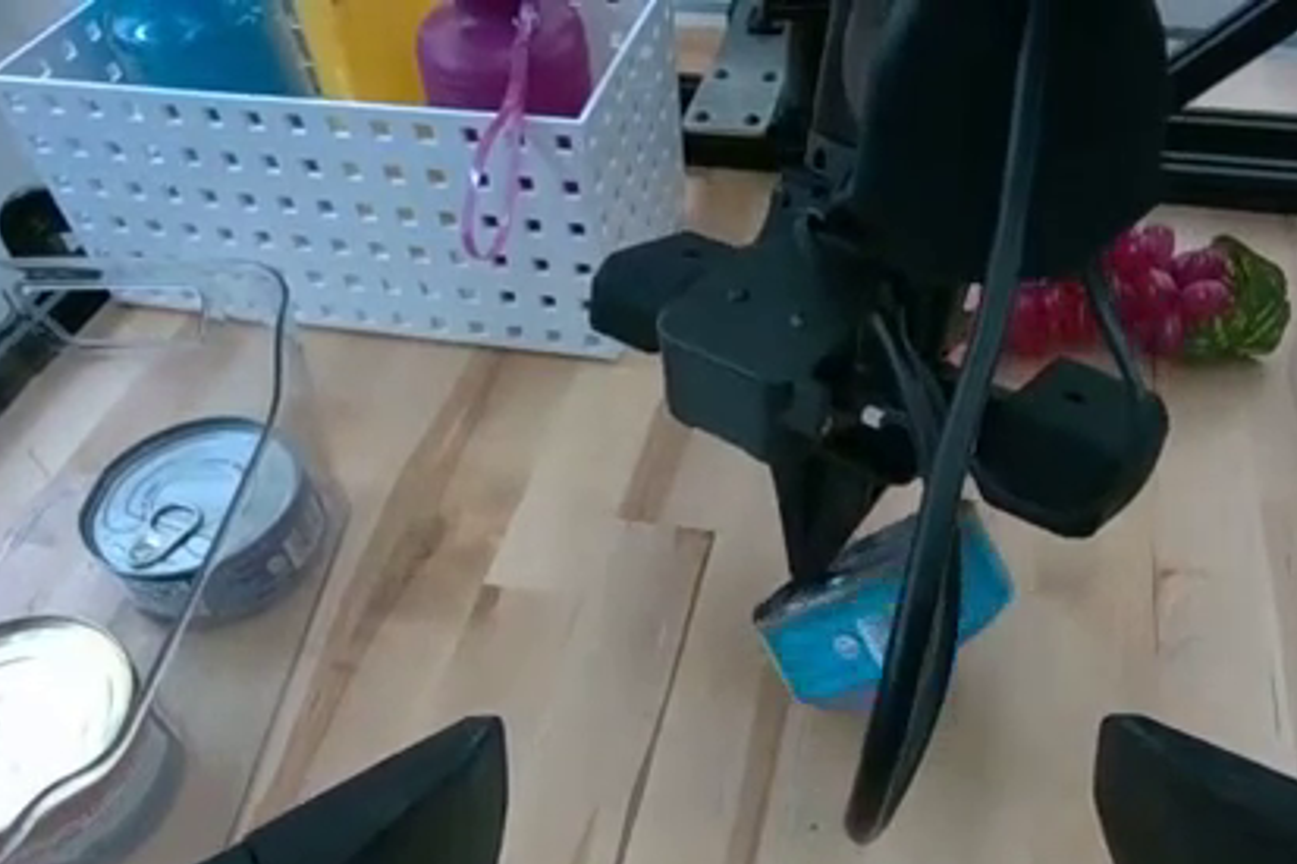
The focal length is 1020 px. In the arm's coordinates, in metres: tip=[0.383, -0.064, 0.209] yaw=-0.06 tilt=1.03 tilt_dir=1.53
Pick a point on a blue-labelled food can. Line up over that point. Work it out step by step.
Blue-labelled food can: pixel (821, 617)
Where the gripper would land: below the image
Error right in the image: about 0.019 m
Error up in the image: about 0.149 m
Image right, in the arm's axes = (cos(yaw), sin(yaw)) = (cos(-0.06), sin(-0.06)) = (0.998, -0.060)
Image up, in the arm's axes = (-sin(yaw), cos(yaw)) = (0.060, 0.998)
Move = error right * image right + error up * image up = 0.019 * (0.998, -0.060) + 0.149 * (0.060, 0.998) = (0.028, 0.148) m
Target = tip + move = (0.383, -0.064) + (0.028, 0.148) = (0.411, 0.084) m
Distance to move = sqrt(0.028^2 + 0.148^2) = 0.151 m
Lined up to begin with (within 0.02 m)? 0.151 >= 0.02, so no
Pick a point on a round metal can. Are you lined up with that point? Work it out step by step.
Round metal can: pixel (158, 501)
Where the gripper would land: below the image
Error right in the image: about -0.238 m
Error up in the image: about 0.221 m
Image right, in the arm's axes = (cos(yaw), sin(yaw)) = (cos(-0.06), sin(-0.06)) = (0.998, -0.060)
Image up, in the arm's axes = (-sin(yaw), cos(yaw)) = (0.060, 0.998)
Move = error right * image right + error up * image up = -0.238 * (0.998, -0.060) + 0.221 * (0.060, 0.998) = (-0.224, 0.235) m
Target = tip + move = (0.383, -0.064) + (-0.224, 0.235) = (0.159, 0.171) m
Distance to move = sqrt((-0.224)^2 + 0.235^2) = 0.325 m
Lined up (within 0.02 m)? 0.325 >= 0.02, so no
